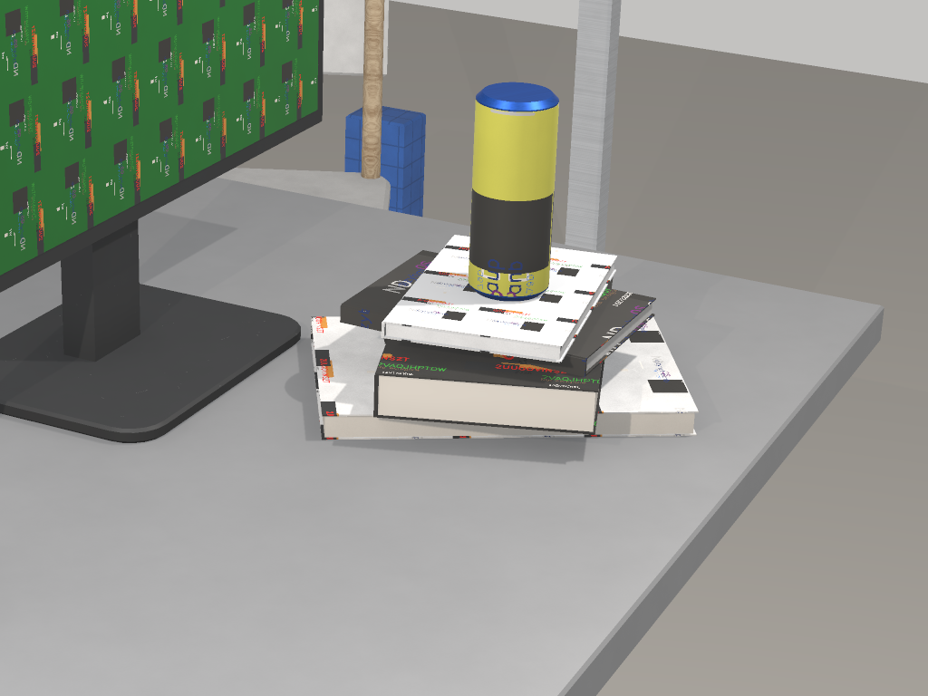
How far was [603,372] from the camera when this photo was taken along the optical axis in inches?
59.48

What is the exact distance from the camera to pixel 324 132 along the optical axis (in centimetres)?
504.9

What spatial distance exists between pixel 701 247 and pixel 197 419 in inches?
120.95

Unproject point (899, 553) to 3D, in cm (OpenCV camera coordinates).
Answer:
(63.1, 29.7, 330.2)

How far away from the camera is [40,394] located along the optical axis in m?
1.46

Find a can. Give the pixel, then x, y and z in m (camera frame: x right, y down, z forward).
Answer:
[513, 190], at (0.031, -0.100, 1.443)

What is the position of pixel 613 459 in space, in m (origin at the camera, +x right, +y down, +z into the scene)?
(0.093, 0.070, 1.428)

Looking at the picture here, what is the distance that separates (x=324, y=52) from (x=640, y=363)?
1.83m

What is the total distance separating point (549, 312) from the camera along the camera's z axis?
146.2cm

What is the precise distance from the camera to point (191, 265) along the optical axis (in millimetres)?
1712

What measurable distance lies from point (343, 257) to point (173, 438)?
0.34 meters

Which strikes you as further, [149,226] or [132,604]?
[149,226]

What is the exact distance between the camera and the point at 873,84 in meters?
5.57

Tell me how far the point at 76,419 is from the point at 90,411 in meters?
0.01

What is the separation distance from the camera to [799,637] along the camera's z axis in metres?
3.06

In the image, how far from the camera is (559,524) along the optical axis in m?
1.34

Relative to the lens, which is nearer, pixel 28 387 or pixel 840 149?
pixel 28 387

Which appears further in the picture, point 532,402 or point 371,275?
point 371,275
